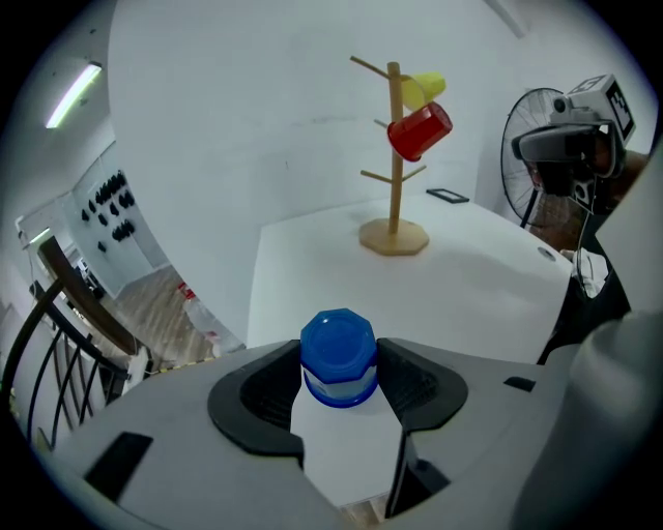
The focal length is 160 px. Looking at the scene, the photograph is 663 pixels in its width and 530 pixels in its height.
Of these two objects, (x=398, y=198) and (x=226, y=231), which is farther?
(x=226, y=231)

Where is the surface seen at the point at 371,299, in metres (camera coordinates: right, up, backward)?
(0.053, -0.053, -0.228)

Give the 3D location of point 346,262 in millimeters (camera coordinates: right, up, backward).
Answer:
(21, 4, -301)

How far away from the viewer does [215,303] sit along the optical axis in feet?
2.032

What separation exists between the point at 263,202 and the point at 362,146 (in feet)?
1.217

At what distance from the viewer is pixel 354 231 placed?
0.392 m

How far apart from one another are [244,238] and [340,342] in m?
0.544

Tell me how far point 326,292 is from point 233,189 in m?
0.436

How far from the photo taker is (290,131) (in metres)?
0.363

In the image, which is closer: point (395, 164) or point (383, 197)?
point (395, 164)

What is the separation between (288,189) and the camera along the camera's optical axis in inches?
18.12

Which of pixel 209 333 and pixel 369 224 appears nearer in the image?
pixel 369 224

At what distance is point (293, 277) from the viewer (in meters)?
0.283

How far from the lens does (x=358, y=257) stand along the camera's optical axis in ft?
1.016

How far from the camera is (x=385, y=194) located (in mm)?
566

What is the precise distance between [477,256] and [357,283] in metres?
0.273

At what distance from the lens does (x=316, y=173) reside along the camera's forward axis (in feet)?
1.497
